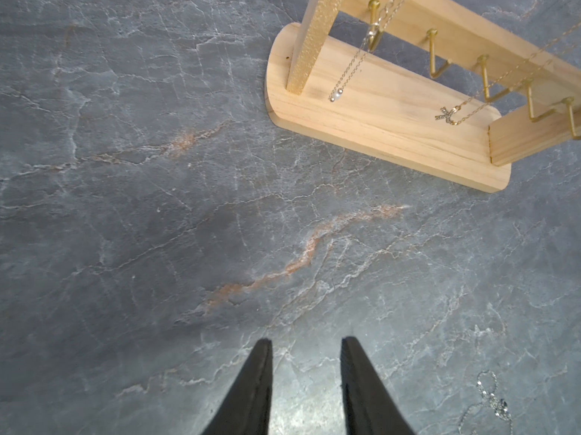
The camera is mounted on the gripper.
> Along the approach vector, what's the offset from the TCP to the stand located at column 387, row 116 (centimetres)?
17.1
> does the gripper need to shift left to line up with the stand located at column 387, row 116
No
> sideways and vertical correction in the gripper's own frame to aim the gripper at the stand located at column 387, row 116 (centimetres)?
right 7.6; up 5.6
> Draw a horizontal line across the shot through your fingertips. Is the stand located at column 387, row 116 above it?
Yes
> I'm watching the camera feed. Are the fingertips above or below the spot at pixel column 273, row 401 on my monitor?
Above
